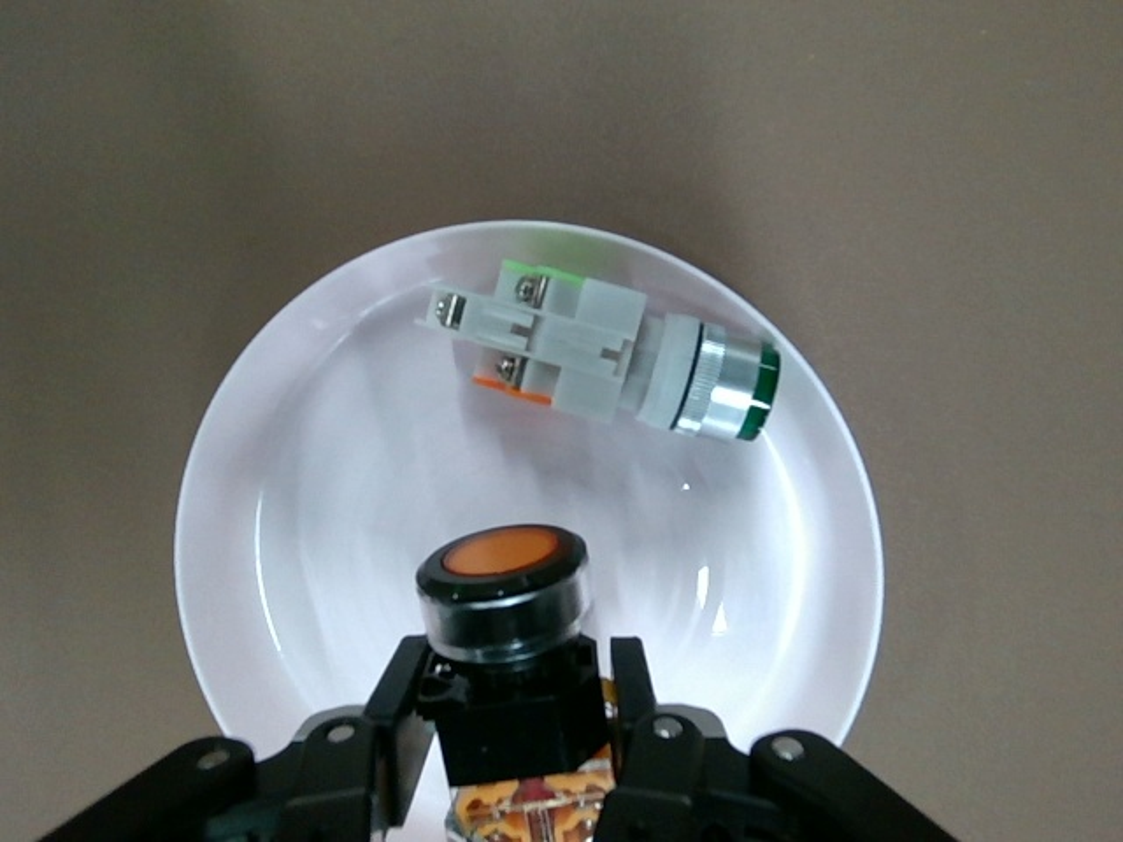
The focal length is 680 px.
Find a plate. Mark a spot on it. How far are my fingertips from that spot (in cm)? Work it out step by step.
Where the fingertips would meet: pixel (520, 671), depth ≈ 16.4 cm
Plate: pixel (348, 451), depth ≈ 19.2 cm
Ahead = object depth − fingertip depth = 19.2 − 16.4 = 2.8 cm
Right of the fingertips ≈ -5.1 cm
Down from the fingertips ≈ -5.2 cm
Straight-line distance = √(ahead² + right² + down²) = √(2.8² + (-5.1)² + (-5.2)²) = 7.8 cm
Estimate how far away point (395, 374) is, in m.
0.19
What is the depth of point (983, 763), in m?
0.19
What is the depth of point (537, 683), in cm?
13.1
